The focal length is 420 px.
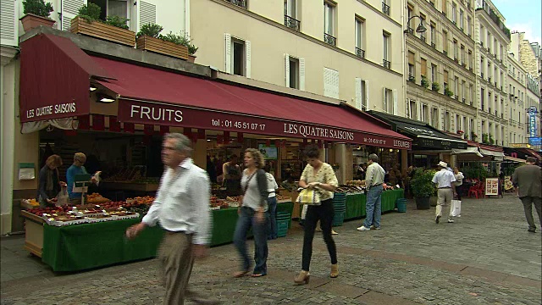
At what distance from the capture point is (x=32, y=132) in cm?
781

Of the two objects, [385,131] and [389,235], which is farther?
[385,131]

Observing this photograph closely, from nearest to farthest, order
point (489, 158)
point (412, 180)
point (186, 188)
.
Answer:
point (186, 188), point (412, 180), point (489, 158)

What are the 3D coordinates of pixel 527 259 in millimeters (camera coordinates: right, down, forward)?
(4104, 1716, 6680)

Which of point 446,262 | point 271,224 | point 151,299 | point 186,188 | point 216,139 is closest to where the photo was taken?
point 186,188

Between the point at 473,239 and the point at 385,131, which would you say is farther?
the point at 385,131

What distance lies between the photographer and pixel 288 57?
13.9 m

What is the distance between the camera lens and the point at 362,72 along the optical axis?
18.0 metres

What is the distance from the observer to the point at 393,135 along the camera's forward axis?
1388cm

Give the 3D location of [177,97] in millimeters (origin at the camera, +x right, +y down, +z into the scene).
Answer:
(-1724, -1022, 7684)

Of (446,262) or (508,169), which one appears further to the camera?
(508,169)

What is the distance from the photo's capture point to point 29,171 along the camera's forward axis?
305 inches

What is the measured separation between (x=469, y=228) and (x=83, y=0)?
9912 mm

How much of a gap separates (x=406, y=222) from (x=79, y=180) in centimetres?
786

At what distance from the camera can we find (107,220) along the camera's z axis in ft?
19.7

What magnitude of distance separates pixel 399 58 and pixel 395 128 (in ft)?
21.0

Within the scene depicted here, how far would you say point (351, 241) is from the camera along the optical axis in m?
7.95

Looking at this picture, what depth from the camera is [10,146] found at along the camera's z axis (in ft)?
25.0

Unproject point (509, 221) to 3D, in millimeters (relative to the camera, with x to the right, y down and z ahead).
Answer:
(6378, 1847, 11156)

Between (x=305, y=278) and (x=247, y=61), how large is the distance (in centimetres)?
850

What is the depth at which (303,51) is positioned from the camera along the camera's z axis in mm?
14656

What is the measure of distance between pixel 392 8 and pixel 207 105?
1600 centimetres

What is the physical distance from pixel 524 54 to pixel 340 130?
62583 millimetres
